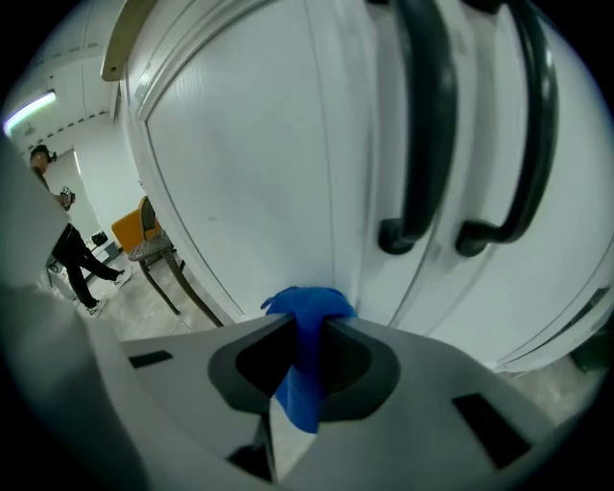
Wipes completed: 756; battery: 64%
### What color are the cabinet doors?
The cabinet doors are white.

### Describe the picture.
A gripper holds a blue cloth in front of white cabinet doors with dark handles, while a person stands near a chair in the background on the left.

### Is it the spot at pixel (344, 230) or the spot at pixel (204, 236) that's farther from the camera?
The spot at pixel (204, 236).

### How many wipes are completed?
756 wipes are completed.

### In terms of depth, which comes first from the camera: the cabinet doors at (241, 173) or the spot at pixel (205, 256)?
The cabinet doors at (241, 173).

### Say which is nearer to the lens: the spot at pixel (349, 128) or the spot at pixel (293, 317).
The spot at pixel (349, 128).

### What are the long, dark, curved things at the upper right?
Door handles

### How much more distant from the viewpoint is the cloth at (308, 313) than the spot at pixel (306, 168)? In inches, please.
1.3 in.

